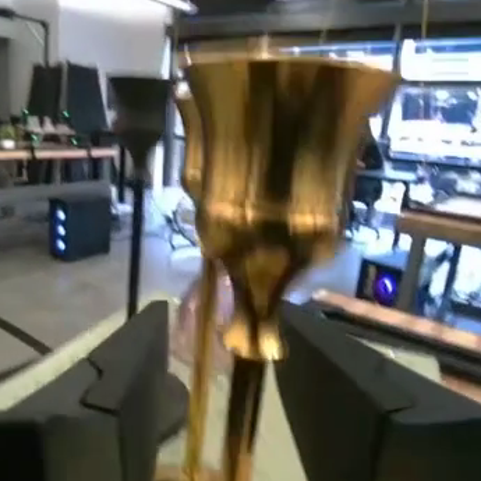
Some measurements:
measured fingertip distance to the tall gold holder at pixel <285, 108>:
66 mm.
